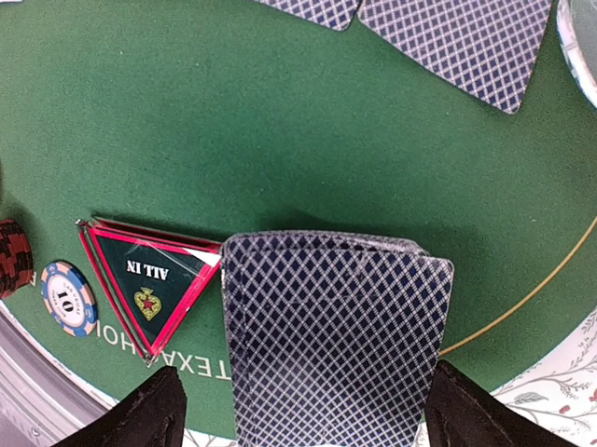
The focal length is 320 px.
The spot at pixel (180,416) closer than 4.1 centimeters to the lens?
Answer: No.
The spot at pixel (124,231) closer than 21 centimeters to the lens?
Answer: Yes.
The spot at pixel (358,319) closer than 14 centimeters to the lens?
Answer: Yes.
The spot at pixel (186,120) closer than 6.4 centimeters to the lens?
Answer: No.
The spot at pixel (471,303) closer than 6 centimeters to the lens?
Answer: No.
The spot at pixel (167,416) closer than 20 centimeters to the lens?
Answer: Yes.
